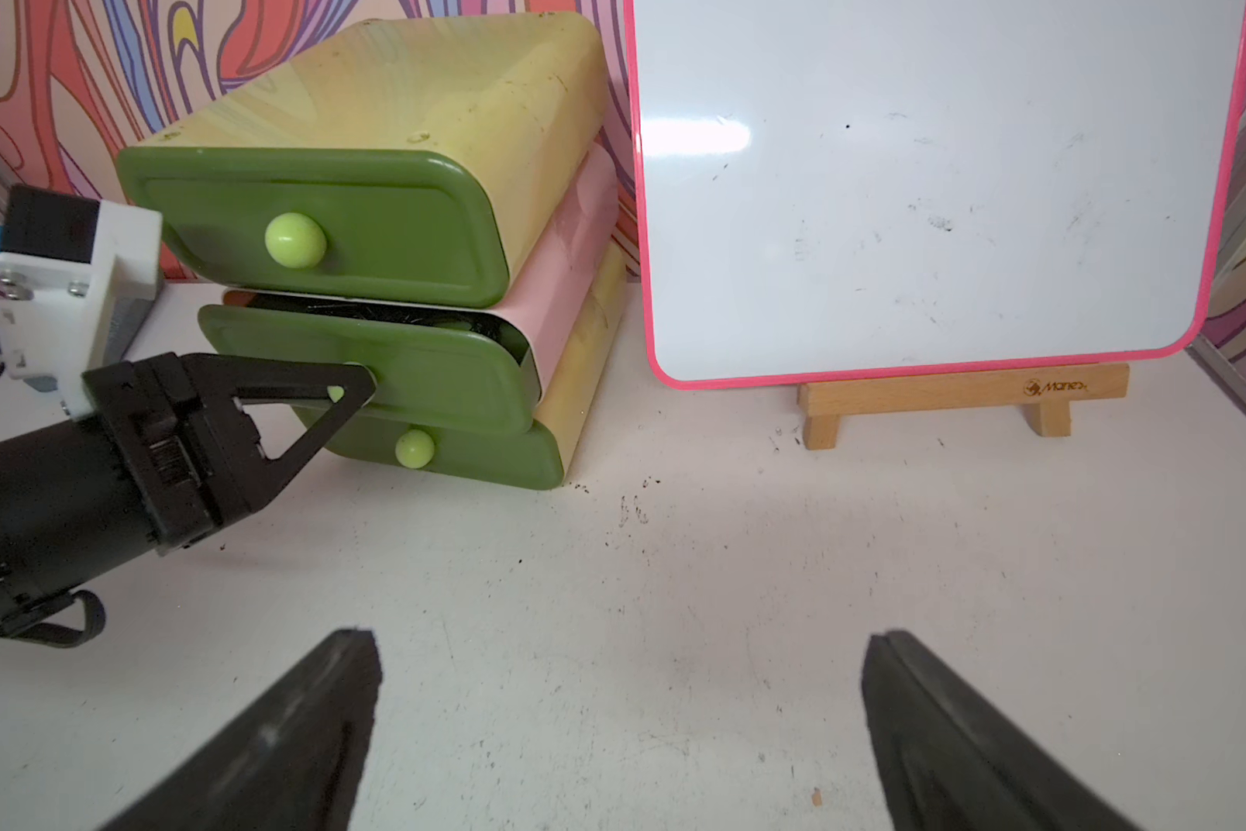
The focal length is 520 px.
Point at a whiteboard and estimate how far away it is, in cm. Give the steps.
Position in the image: (941, 92)
Opposite edges: (635, 143), (1230, 143)
Span in pixels = 1230 - 635 = 595 px
Physical span ≈ 34.8 cm
Depth = focal length · physical span / span in pixels = 520 · 34.8 / 595 = 30.4 cm
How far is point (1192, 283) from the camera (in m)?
0.322
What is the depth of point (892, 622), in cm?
28.8
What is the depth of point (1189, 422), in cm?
35.8
